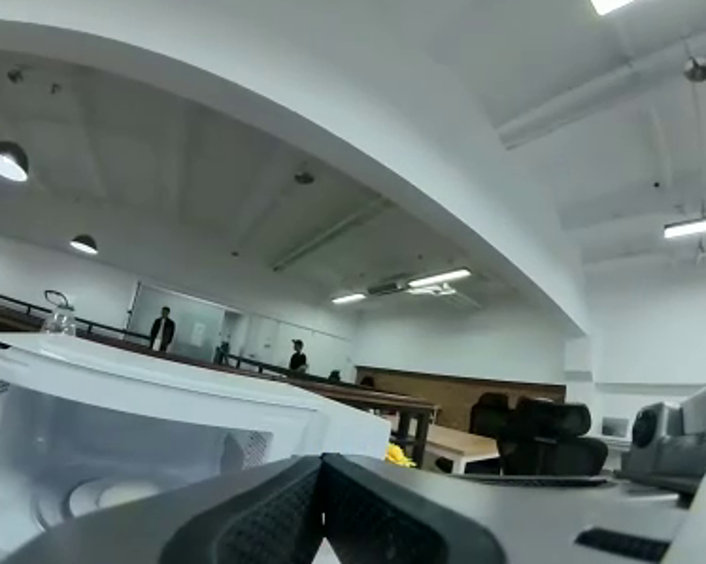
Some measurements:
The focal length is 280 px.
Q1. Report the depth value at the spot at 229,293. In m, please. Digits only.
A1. 4.765

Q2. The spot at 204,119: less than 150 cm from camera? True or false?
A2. False.

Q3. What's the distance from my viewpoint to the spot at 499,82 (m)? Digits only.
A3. 2.166

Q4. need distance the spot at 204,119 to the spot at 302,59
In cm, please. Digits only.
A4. 177.5

